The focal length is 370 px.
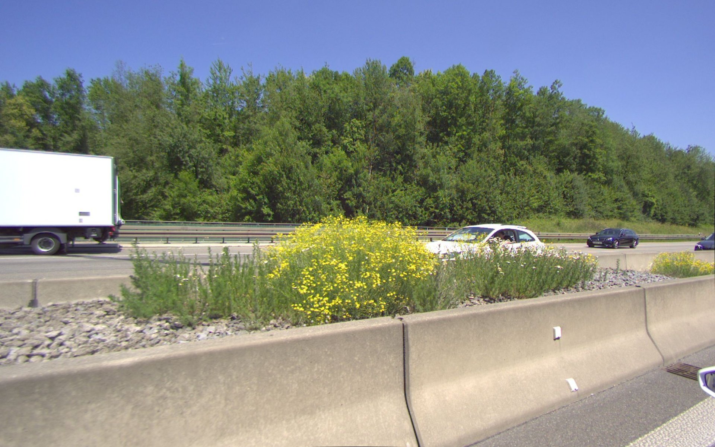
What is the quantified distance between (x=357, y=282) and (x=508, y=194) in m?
42.7

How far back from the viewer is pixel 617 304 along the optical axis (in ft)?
13.1

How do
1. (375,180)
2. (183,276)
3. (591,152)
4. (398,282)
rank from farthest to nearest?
1. (591,152)
2. (375,180)
3. (183,276)
4. (398,282)

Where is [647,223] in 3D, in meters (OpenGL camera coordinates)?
(46.81, 0.42, -59.67)

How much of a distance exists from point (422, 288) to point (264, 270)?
1.47 meters

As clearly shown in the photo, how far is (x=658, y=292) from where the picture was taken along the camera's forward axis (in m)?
4.58

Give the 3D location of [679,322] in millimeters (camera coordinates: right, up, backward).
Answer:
(4094, -1188, -4706)

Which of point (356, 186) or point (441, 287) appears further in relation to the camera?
point (356, 186)

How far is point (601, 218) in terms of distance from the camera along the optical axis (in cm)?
5162

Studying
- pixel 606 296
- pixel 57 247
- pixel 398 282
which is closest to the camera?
pixel 398 282

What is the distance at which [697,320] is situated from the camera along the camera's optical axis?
496 cm

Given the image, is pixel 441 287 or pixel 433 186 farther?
pixel 433 186

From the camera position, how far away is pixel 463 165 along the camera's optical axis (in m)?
40.0

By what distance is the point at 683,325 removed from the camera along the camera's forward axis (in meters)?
4.73

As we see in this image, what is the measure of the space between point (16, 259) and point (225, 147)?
40006mm

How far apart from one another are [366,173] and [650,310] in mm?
35314

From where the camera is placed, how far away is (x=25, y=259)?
35.9 ft

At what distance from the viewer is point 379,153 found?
45.3 metres

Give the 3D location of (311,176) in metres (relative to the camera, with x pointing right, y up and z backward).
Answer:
(-3.89, 3.82, -29.39)

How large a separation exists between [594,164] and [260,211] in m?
52.9

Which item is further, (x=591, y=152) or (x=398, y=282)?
(x=591, y=152)

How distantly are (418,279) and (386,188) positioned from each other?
37.4 metres

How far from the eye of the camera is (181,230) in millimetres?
18304
